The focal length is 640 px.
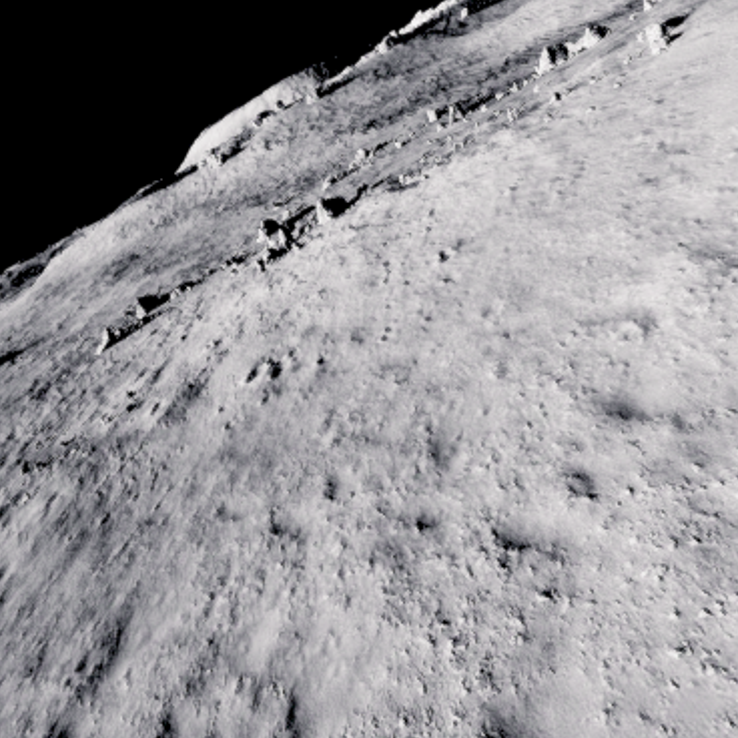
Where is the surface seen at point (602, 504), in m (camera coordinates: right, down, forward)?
(2.45, 1.42, 7.48)

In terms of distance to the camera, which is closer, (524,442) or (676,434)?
(676,434)

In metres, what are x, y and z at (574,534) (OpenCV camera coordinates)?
(2.12, 1.73, 7.37)

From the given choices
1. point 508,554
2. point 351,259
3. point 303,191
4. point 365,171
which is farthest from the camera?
point 303,191

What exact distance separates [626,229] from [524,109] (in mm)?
14285

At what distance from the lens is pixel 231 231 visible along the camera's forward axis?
2441 inches

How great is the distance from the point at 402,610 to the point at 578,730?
239 centimetres

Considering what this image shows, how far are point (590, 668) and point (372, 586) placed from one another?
9.48 ft

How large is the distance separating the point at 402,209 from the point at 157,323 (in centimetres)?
2038

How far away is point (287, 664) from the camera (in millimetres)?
7956

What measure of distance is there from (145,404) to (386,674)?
1618cm

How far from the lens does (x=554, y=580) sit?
7.04 meters

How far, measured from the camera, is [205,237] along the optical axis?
68226 millimetres

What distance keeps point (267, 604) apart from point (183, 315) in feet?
90.0

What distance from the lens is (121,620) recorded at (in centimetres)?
1055

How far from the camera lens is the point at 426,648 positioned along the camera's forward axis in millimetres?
7145

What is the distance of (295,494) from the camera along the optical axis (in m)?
11.0

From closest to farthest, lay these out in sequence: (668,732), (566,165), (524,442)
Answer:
(668,732), (524,442), (566,165)

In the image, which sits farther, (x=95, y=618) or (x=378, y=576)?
(x=95, y=618)

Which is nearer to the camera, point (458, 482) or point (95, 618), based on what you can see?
point (458, 482)

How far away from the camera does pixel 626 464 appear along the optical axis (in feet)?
25.4

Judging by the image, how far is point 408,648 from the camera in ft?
23.8

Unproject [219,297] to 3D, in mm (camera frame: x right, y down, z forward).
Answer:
(-7801, -3707, 32153)
